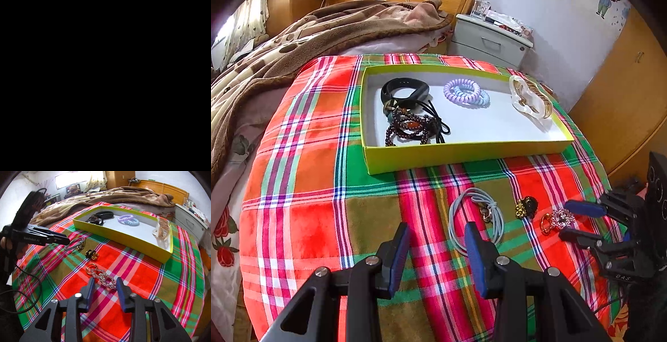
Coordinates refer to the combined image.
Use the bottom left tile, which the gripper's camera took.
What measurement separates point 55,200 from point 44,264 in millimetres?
2536

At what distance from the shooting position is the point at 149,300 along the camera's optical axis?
70 millimetres

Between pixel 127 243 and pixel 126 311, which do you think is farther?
pixel 127 243

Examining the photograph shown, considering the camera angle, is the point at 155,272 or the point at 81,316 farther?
the point at 155,272

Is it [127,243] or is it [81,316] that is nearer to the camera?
[81,316]

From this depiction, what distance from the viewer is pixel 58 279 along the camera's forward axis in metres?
0.13

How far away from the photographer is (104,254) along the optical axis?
0.527 feet

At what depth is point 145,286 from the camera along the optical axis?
0.12 metres

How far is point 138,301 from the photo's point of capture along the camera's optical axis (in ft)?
0.21

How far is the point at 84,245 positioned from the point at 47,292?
0.13 metres

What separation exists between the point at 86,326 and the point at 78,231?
0.23 meters

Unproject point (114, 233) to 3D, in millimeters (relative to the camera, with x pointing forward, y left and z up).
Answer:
(161, -19, 55)

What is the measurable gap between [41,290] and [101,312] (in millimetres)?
125

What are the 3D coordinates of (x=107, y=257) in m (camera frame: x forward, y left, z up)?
(0.156, -0.005, 0.004)

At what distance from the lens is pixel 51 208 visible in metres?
0.83

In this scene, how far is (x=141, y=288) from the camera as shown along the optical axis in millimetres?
113

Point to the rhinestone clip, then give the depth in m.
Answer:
(104,278), 0.130 m

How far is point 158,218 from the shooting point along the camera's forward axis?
16.3cm
